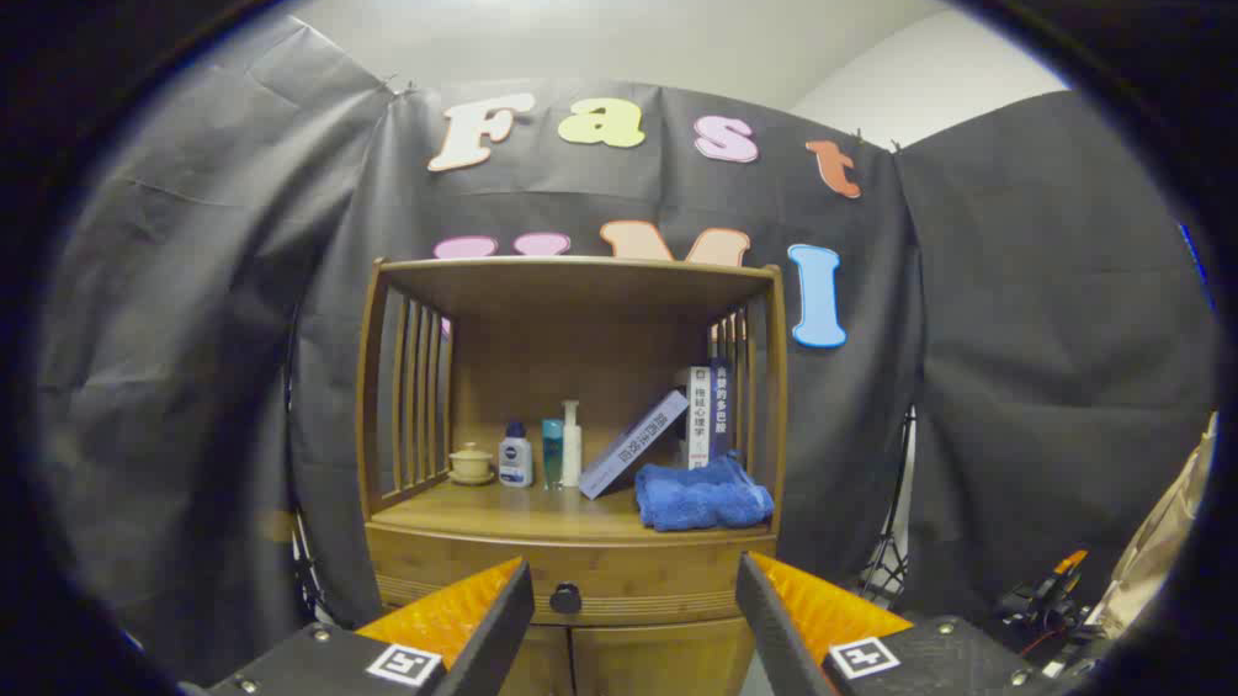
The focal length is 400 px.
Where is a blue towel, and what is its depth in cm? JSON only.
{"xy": [707, 495], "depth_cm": 48.9}
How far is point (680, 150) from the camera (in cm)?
89.5
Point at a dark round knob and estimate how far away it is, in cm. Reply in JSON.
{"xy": [564, 598], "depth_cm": 40.9}
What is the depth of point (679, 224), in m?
0.88
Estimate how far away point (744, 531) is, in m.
0.48
